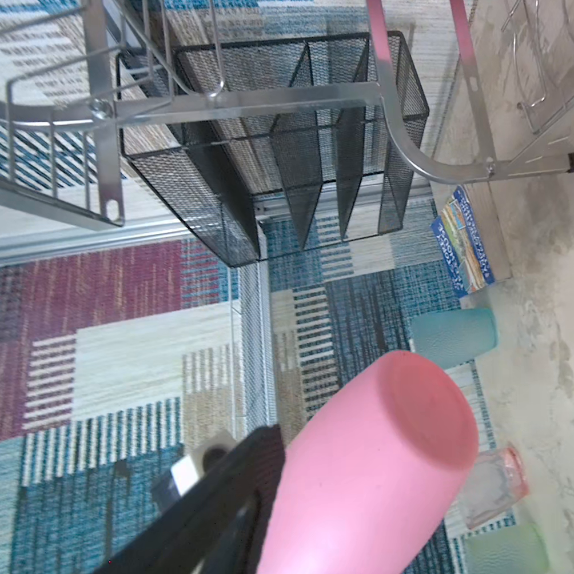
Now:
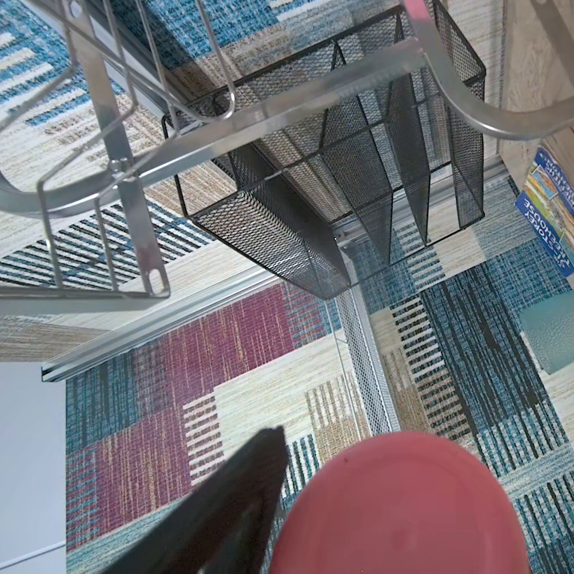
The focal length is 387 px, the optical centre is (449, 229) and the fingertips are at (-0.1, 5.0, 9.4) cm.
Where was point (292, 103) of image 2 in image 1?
[262, 101]
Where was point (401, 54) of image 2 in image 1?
[361, 91]
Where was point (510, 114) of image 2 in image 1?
[435, 163]
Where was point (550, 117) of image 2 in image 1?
[463, 172]
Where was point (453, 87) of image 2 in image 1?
[397, 127]
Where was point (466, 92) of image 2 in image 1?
[406, 133]
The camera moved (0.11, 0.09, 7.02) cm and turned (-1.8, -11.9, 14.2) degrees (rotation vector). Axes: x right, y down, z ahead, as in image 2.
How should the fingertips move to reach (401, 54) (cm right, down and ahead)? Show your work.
Match in image 1: (361, 91)
Lens distortion: small
With the camera's turn undone = (361, 91) rotated by (1.8, 11.9, -14.2) degrees = (410, 98)
Parallax in y = 98 − 54 = 44 px
Pixels from centre = 98 − 229 = -131 px
Depth = (focal length × move down − pixels from centre × move ahead) ÷ parallax = (387 × 0.09 − (-131) × 7.02) ÷ 44 = (34.83 − (-919.62)) ÷ 44 = 954.45 ÷ 44 = 21.7 cm
Right of the camera ≈ -2.7 cm
Down from the camera ≈ -9.2 cm
Offset = (right, down, depth) − fingertips = (-2.7, -9.2, 21.7) − (-0.1, 5.0, 9.4) = (-2.6, -14.2, 12.3) cm
Is that point where the fingertips would close? no
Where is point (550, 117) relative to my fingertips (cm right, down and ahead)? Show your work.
Match in image 1: (463, 172)
Lens distortion: small
With the camera's turn undone = (463, 172) rotated by (1.8, 11.9, -14.2) degrees = (528, 146)
Parallax in y = 146 − 117 = 29 px
Pixels from centre = 146 − 229 = -83 px
Depth = (focal length × move down − pixels from centre × move ahead) ÷ parallax = (387 × 0.09 − (-83) × 7.02) ÷ 29 = (34.83 − (-582.66)) ÷ 29 = 617.49 ÷ 29 = 21.3 cm
Right of the camera ≈ 5.5 cm
Down from the camera ≈ -5.8 cm
Offset = (right, down, depth) − fingertips = (5.5, -5.8, 21.3) − (-0.1, 5.0, 9.4) = (5.6, -10.8, 11.9) cm
Is that point where the fingertips would close? no
